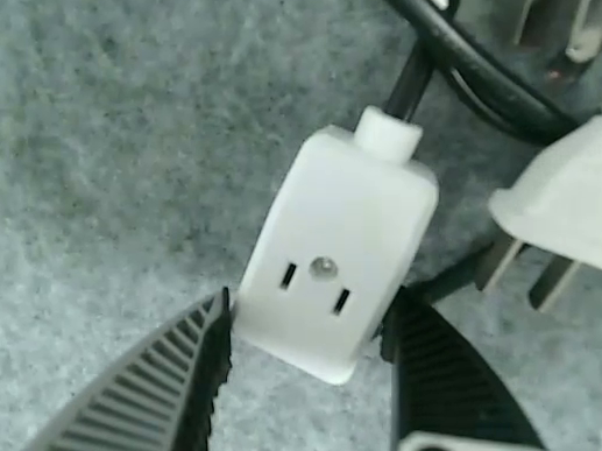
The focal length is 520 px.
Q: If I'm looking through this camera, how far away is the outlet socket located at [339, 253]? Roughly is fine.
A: Its depth is about 11 cm.
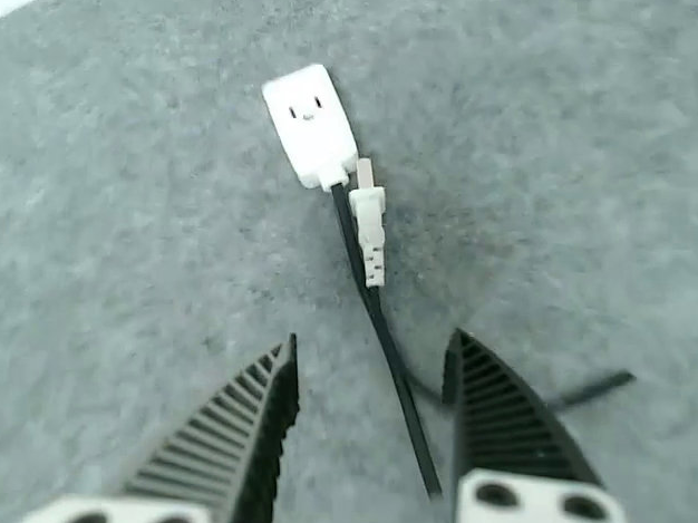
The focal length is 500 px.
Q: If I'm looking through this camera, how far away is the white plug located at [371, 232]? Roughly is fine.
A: Its depth is about 21 cm.
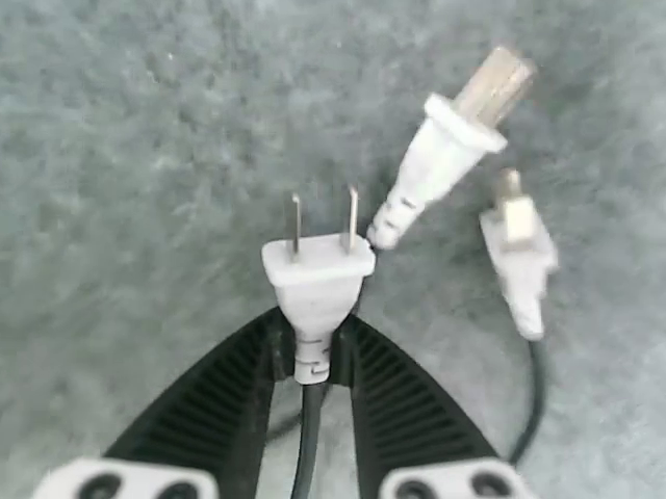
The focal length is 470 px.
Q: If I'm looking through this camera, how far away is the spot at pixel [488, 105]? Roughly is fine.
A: Its depth is about 11 cm.
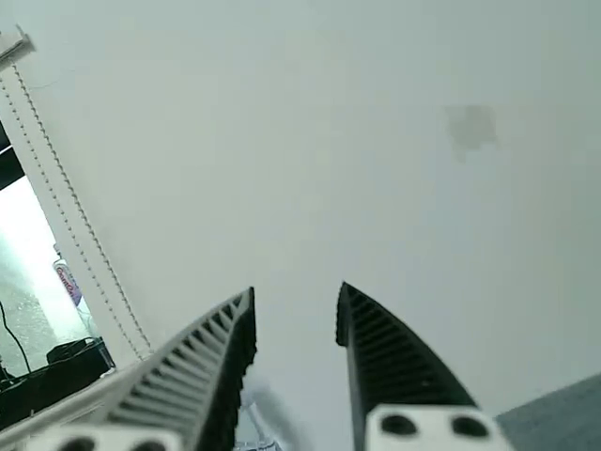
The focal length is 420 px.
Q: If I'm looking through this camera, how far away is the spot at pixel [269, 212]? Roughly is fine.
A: Its depth is about 59 cm.
